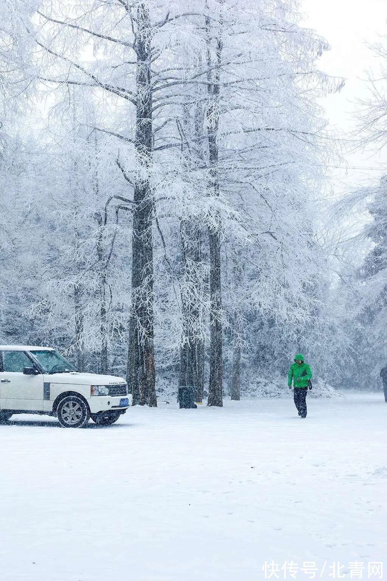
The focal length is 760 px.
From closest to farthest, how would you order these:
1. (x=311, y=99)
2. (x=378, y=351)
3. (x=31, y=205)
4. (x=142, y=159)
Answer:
(x=142, y=159)
(x=311, y=99)
(x=31, y=205)
(x=378, y=351)

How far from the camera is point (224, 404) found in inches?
1189

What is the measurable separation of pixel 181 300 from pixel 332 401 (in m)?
20.2

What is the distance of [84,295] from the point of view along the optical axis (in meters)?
30.1

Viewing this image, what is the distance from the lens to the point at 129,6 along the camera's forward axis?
70.1 feet

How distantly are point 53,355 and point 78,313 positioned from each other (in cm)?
897

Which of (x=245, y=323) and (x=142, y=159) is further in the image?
(x=245, y=323)

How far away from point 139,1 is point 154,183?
4947 mm

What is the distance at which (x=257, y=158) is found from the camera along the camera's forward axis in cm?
2384

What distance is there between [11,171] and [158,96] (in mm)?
11651

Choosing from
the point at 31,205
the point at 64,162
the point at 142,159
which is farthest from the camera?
the point at 31,205

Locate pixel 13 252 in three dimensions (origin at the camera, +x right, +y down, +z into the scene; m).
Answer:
(-7.86, -1.67, 33.34)

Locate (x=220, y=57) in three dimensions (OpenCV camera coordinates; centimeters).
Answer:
(80, -701, 2298)

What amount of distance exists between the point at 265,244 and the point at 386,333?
32.9 feet

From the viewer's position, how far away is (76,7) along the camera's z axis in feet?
71.1

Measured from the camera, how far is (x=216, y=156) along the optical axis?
23.9 metres

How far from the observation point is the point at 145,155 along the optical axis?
21250mm

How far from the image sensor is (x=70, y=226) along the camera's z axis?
105 ft

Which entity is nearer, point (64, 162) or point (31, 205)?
point (64, 162)

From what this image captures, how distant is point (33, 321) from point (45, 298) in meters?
8.58

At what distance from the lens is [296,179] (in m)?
23.7

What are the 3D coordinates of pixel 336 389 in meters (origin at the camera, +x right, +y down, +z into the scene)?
(11.64, 8.05, 61.97)

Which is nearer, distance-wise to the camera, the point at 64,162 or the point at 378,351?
the point at 64,162
